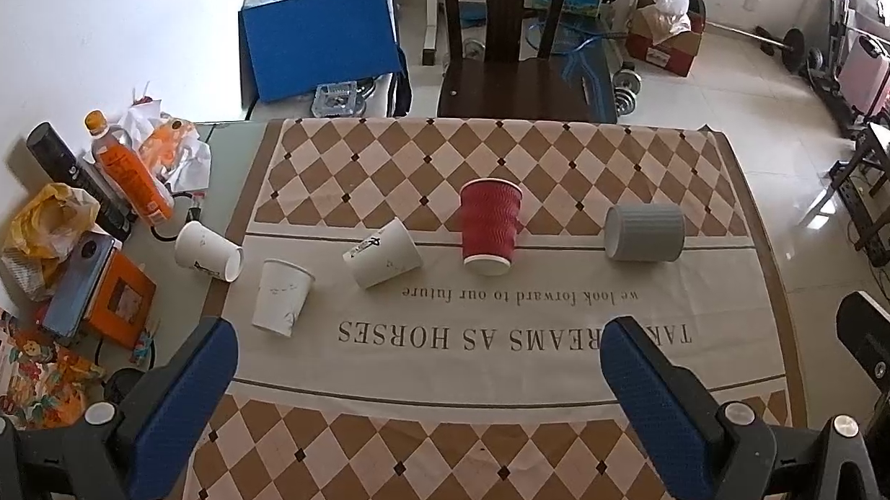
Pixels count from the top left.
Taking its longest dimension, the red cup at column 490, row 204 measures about 5.2 in.
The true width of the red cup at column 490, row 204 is 3.0 in.
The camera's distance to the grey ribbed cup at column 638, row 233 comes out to 21.5 in.
